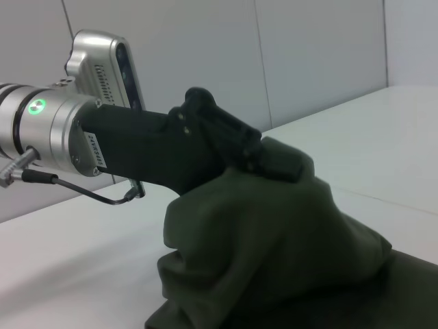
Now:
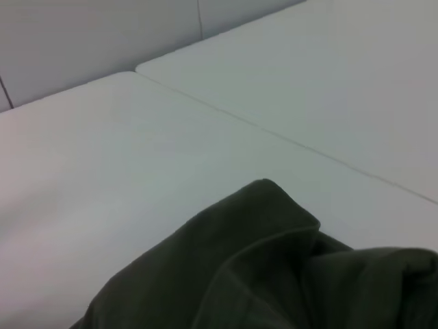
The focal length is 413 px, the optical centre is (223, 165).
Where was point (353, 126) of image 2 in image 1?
[425, 181]
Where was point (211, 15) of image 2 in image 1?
[280, 108]
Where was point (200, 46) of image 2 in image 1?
[271, 133]
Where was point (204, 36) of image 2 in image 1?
[273, 126]
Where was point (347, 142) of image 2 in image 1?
[421, 193]
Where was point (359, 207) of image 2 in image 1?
out of view
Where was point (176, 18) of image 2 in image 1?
[250, 111]
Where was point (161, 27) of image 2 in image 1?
[238, 118]
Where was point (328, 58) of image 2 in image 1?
[393, 134]
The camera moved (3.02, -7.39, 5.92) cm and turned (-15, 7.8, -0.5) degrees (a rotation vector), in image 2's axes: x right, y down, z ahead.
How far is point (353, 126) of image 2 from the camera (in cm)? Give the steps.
Same point in image 1: (425, 181)
Lens distortion: small
With the camera's turn undone = (425, 181) rotated by (15, -7.8, 0.5) degrees = (363, 75)
Shift in y = 75 − 126 = -51 px
Pixels from centre = 75 − 165 = -90 px
Depth = (focal length × move down − pixels from centre × move ahead) ÷ shift = (413 × (-7.39) − (-90) × 5.92) ÷ (-51) = (-3052.07 − (-532.8)) ÷ (-51) = -2519.27 ÷ (-51) = 49.4 cm
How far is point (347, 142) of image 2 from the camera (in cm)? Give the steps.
Same point in image 1: (421, 193)
Lens distortion: small
With the camera's turn undone = (421, 193) rotated by (15, -7.8, 0.5) degrees = (358, 87)
Shift in y = 87 − 142 = -55 px
Pixels from centre = 87 − 165 = -78 px
Depth = (focal length × move down − pixels from centre × move ahead) ÷ shift = (413 × (-7.39) − (-78) × 5.92) ÷ (-55) = (-3052.07 − (-461.76)) ÷ (-55) = -2590.31 ÷ (-55) = 47.1 cm
